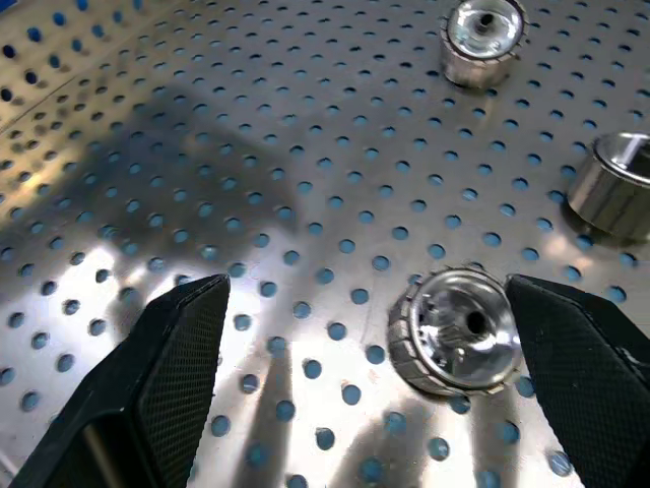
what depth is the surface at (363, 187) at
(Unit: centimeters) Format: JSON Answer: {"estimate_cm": 16.7}
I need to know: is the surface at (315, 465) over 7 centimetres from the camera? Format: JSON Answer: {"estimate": true}
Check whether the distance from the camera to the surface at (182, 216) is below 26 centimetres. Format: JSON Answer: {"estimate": true}
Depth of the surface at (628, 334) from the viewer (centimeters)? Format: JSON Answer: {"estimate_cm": 6.8}
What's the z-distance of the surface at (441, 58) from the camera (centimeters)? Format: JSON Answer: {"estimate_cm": 20.1}
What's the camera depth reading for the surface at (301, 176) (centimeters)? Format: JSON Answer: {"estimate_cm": 17.3}
